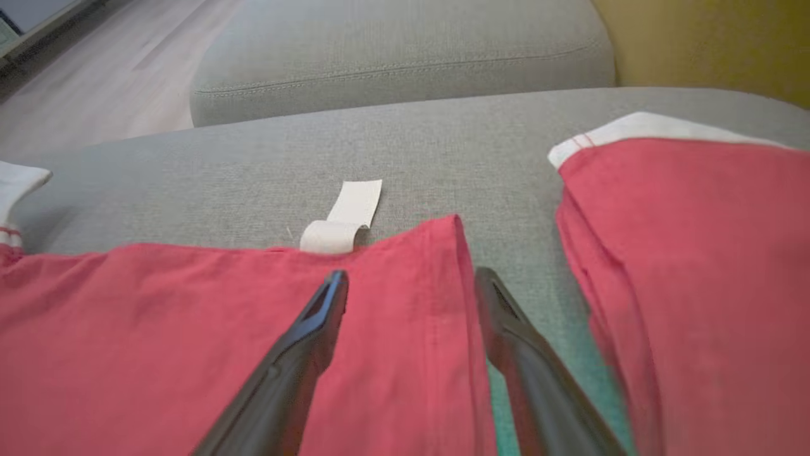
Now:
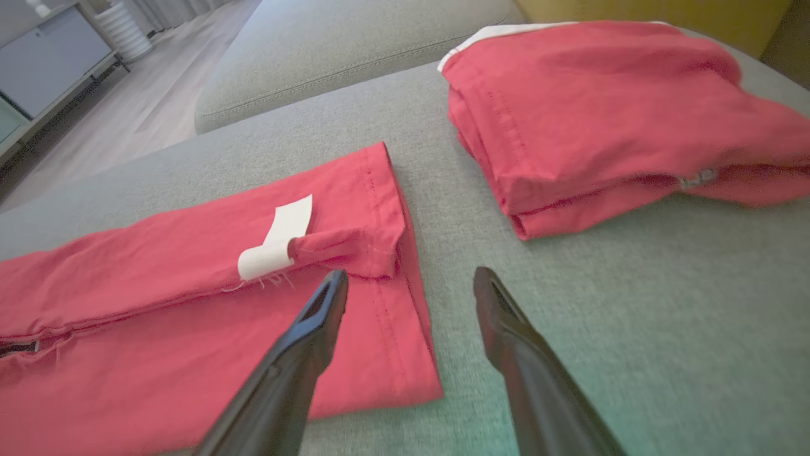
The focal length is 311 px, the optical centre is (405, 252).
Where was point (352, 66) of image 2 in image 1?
[394, 67]
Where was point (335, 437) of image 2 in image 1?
out of view
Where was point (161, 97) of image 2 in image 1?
[166, 32]
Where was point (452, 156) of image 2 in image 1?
[555, 315]
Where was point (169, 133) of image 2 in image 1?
[170, 78]
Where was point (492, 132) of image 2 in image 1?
[680, 379]
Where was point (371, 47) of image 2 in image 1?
[422, 46]
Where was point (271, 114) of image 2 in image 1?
[284, 132]
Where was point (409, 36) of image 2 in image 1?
[473, 42]
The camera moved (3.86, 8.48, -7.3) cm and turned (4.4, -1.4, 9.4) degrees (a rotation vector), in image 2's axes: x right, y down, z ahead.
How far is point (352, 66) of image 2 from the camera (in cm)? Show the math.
Match in image 1: (394, 67)
Lens distortion: small
Corrected for the turn = (394, 67) rotated by (-4.4, 1.4, -9.4) degrees = (375, 102)
Shift in y = 102 − 66 = 36 px
Pixels from centre = 102 − 252 = -150 px
Depth = (focal length × move down − pixels from centre × move ahead) ÷ shift = (311 × 8.48 − (-150) × (-7.3)) ÷ 36 = (2637.28 − 1095) ÷ 36 = 1542.28 ÷ 36 = 42.8 cm
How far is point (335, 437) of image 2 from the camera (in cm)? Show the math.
Match in image 1: out of view, so can't triangulate
Depth ≈ 12.1 cm
